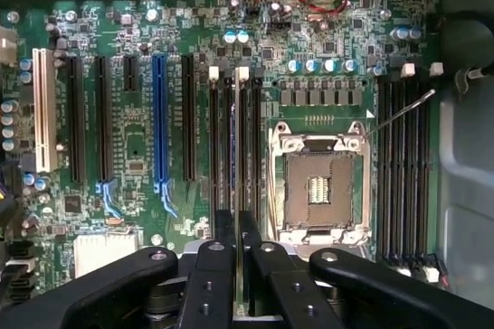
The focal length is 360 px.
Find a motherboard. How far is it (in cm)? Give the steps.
Pixel: (159, 112)
Edge pixels: (2, 145), (380, 109)
Apparent size = sqrt((380 - 2)^2 + (145 - 109)^2) = 380 px
Real size: about 27.5 cm
Distance from the camera = focal length * real size / apparent size = 360 * 27.5 / 380 = 26.1 cm
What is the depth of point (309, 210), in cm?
26.4
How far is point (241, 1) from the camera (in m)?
0.26
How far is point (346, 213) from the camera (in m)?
0.27
